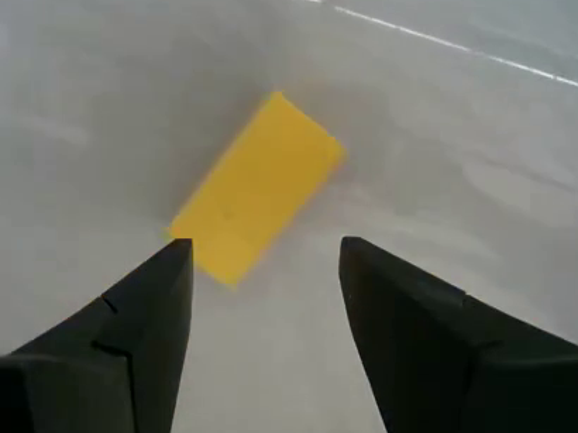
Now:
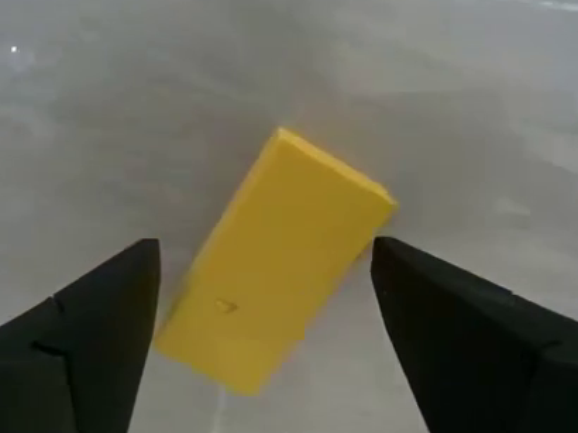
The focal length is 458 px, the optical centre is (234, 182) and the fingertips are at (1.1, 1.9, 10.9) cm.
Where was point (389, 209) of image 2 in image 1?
[341, 157]
